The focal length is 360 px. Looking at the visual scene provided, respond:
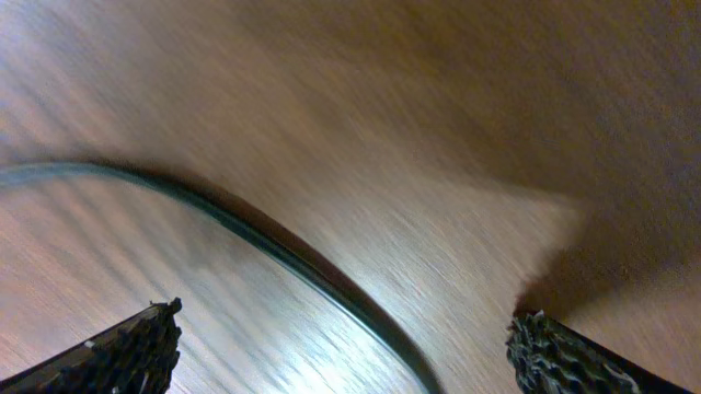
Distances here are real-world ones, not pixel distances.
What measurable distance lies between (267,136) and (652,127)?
8.5 cm

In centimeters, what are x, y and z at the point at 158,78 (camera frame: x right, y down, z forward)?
(-4.7, -2.9, 8.7)

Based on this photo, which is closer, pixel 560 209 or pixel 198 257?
pixel 560 209

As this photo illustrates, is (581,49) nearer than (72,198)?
Yes

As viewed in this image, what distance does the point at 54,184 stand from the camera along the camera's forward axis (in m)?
0.104

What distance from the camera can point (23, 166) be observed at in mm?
104

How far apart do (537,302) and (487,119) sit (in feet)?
0.169

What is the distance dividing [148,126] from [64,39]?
0.091 feet

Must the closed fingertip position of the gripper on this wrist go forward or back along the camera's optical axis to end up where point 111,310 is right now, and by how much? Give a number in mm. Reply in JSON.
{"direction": "forward", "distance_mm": 26}

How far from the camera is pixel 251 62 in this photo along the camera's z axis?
0.082m

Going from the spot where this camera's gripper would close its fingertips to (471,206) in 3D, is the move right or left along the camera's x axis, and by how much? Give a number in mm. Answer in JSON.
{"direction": "right", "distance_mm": 31}

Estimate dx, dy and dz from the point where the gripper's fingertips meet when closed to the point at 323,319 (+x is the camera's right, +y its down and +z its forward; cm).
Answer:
(-0.7, 0.2, 1.2)

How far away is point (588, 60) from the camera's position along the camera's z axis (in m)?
0.072

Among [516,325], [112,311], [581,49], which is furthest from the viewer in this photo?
[112,311]

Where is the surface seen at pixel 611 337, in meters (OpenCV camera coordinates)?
(0.071, 0.038, 0.095)

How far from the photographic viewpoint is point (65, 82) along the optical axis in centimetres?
9.1

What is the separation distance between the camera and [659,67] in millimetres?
70

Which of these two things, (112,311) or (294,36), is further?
(112,311)

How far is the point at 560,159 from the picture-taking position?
8.0 cm

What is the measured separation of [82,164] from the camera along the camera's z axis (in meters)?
0.100

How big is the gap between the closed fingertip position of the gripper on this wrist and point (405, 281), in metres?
0.020

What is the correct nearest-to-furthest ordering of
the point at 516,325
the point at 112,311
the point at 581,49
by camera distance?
1. the point at 581,49
2. the point at 516,325
3. the point at 112,311

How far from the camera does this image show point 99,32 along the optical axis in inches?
3.35

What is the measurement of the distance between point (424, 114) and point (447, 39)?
0.63 inches

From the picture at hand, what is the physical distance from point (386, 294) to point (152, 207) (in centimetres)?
7.1

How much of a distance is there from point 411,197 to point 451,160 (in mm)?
13

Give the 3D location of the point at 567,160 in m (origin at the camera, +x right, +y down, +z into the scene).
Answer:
(0.050, -0.008, 0.079)
